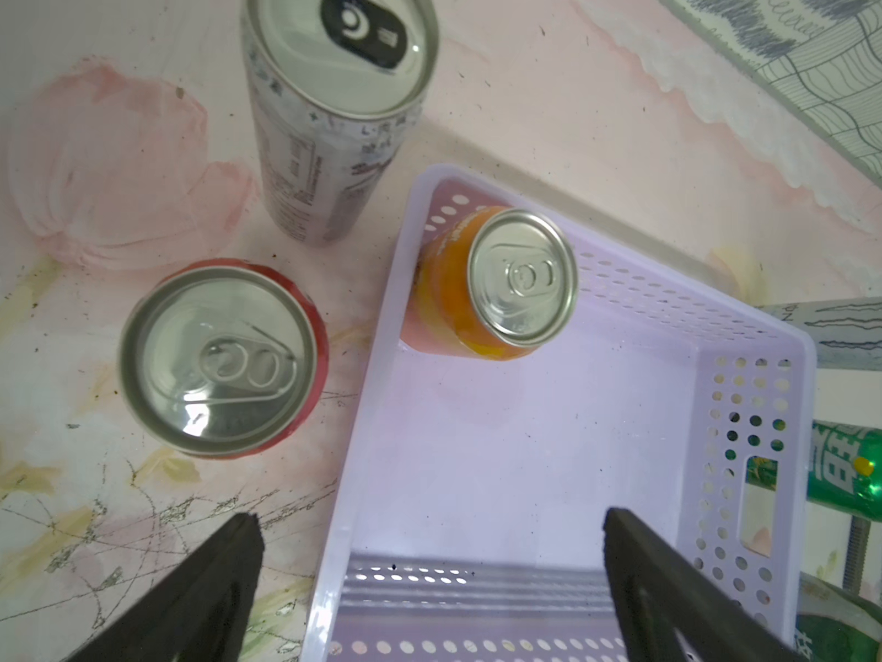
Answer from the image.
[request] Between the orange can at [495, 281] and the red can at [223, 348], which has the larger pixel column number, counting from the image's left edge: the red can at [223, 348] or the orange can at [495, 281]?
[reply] The orange can.
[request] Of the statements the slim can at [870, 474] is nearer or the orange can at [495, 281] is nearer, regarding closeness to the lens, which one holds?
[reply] The orange can is nearer.
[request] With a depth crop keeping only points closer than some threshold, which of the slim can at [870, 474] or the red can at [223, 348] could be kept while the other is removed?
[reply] The red can.
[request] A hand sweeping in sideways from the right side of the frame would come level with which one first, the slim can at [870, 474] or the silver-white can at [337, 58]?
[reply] The slim can.
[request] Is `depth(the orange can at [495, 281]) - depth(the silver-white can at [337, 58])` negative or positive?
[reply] Positive.
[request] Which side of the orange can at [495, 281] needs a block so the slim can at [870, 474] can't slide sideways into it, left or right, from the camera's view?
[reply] Right.
